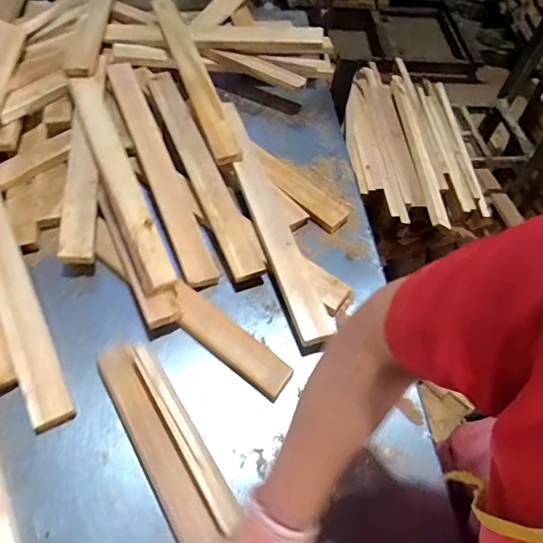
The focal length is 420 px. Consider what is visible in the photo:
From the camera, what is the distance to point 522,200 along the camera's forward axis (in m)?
1.465

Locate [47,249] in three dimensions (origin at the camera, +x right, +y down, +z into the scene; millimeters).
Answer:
(-377, -37, 710)

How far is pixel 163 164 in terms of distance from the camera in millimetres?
790

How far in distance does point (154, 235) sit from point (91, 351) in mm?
198

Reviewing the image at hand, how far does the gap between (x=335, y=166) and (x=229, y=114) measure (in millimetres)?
245

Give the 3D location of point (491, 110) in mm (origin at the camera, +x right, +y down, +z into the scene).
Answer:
(816, -598, 1566)

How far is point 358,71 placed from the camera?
133.6 centimetres

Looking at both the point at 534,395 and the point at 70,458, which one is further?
the point at 70,458

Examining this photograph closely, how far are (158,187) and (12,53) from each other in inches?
15.65

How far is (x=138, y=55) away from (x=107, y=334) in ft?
2.185

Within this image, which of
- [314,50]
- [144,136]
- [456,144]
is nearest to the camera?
[144,136]

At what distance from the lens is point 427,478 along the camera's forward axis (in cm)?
54.5

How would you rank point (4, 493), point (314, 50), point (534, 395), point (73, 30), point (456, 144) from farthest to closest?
point (456, 144), point (314, 50), point (73, 30), point (4, 493), point (534, 395)

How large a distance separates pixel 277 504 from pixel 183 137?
66.5 centimetres

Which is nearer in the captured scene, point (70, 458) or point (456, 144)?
point (70, 458)

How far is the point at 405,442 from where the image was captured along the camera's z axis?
561 mm

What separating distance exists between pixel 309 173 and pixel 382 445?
529 millimetres

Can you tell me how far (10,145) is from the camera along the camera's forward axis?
2.609 ft

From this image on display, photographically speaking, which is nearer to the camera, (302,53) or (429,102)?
(302,53)

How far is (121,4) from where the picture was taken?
1.060m

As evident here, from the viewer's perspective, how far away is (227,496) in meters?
0.483

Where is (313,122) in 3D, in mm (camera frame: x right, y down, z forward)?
(101, -357, 1008)

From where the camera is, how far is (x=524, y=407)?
21.0cm
